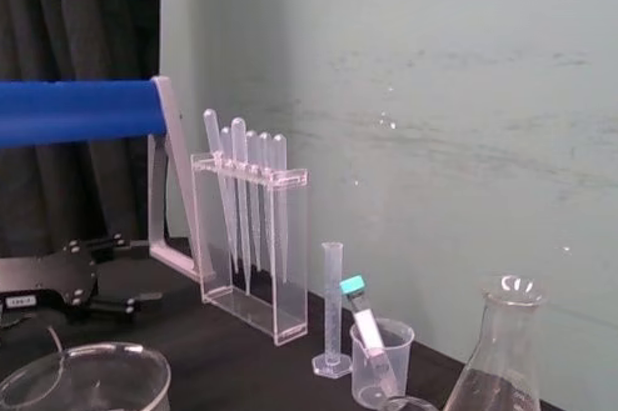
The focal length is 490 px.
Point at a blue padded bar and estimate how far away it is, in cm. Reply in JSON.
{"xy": [36, 113], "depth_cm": 55.4}
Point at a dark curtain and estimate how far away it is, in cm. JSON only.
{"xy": [25, 31], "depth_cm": 91.7}
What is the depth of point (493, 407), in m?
0.328
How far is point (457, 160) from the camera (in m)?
0.752
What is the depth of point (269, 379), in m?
0.486
